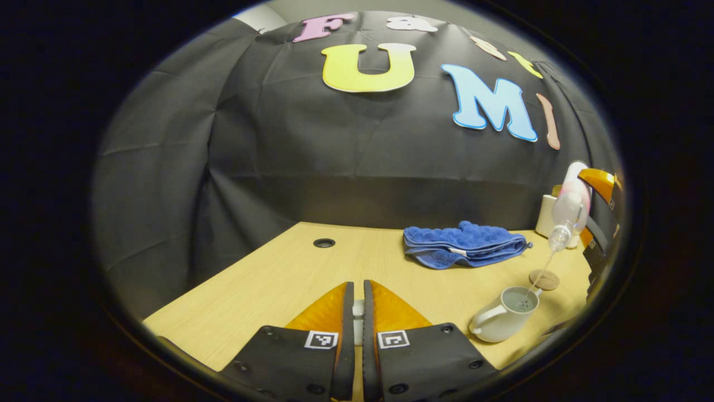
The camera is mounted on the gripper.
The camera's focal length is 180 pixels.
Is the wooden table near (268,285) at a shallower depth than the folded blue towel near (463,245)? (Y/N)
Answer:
Y.
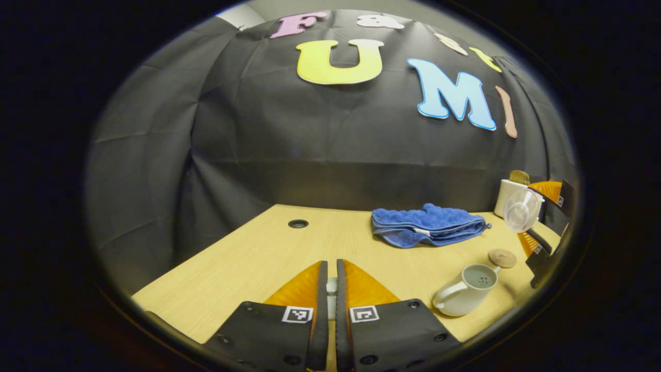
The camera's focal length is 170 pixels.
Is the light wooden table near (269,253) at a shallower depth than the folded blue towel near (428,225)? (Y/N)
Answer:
Y.
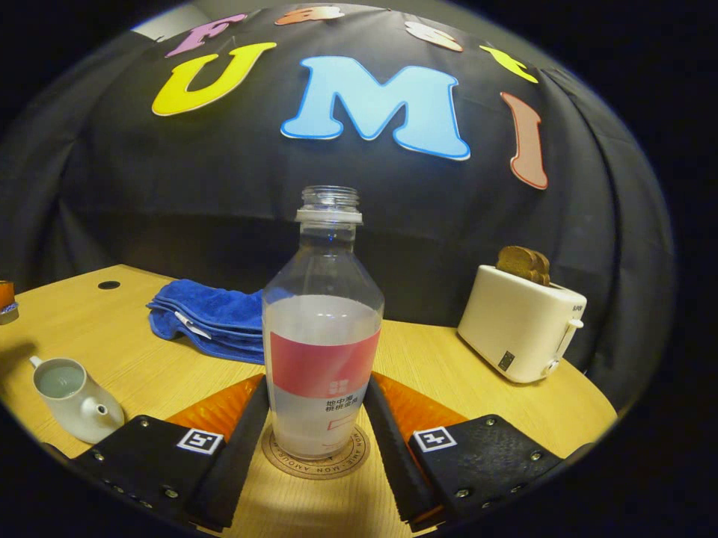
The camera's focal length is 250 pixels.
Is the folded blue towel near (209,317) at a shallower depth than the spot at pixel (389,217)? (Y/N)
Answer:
Y.
